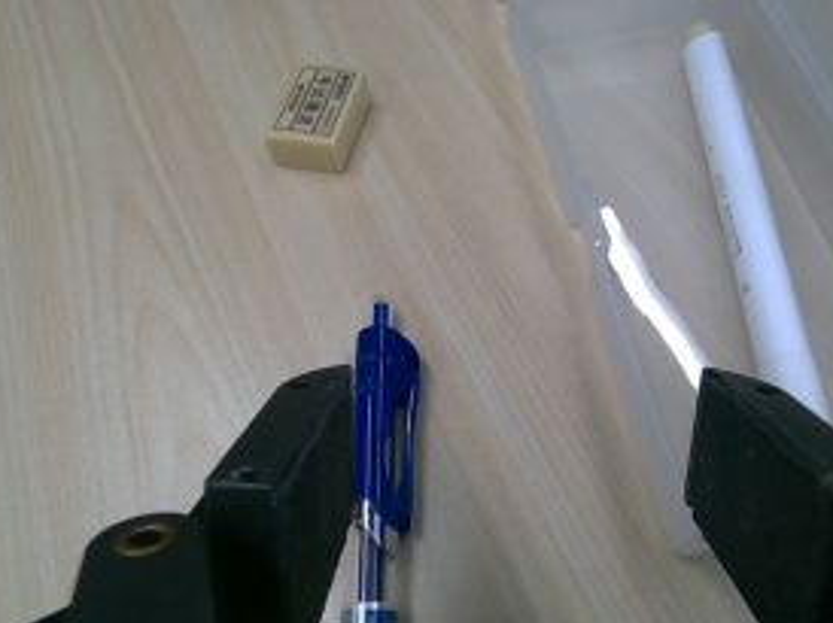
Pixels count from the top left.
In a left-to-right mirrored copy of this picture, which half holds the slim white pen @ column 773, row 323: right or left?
left

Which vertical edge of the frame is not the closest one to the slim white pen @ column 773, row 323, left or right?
left

